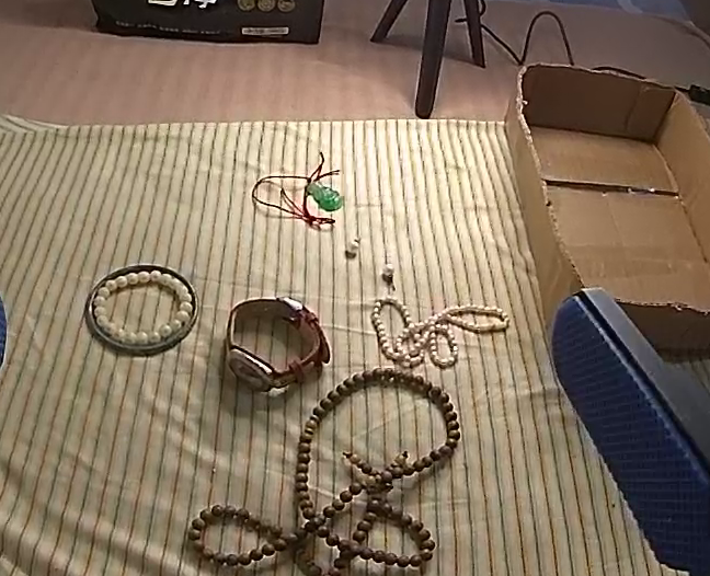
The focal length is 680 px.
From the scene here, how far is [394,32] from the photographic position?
68.5cm

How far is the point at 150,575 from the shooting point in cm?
31.7

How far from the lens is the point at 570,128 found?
1.926 feet

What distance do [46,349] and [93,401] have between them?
47 mm

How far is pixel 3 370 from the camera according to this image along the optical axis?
1.209 ft

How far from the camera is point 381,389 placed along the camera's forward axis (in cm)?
40.7

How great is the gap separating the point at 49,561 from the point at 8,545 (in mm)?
24

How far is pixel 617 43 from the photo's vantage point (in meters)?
0.736

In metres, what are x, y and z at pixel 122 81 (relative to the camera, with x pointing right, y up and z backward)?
(-0.211, 0.182, -0.564)

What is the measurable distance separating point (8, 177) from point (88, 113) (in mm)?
102

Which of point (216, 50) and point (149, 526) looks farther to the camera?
point (216, 50)

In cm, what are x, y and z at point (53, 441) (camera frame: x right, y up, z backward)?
(-16.4, -9.6, -35.1)

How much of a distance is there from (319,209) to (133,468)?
9.30 inches

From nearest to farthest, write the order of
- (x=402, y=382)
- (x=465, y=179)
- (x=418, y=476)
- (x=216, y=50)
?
(x=418, y=476) → (x=402, y=382) → (x=465, y=179) → (x=216, y=50)

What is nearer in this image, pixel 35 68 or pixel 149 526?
pixel 149 526

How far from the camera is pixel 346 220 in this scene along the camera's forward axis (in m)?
0.494

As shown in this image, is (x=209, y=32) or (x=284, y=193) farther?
(x=209, y=32)

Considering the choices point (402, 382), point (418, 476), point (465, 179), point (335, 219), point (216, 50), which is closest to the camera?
point (418, 476)

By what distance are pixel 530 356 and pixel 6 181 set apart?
0.396 metres

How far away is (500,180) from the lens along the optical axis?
54.2 cm

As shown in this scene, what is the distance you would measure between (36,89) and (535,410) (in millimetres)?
484

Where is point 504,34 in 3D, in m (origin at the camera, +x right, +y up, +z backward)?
(0.174, 0.276, -0.709)

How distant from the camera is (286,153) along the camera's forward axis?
52.8cm
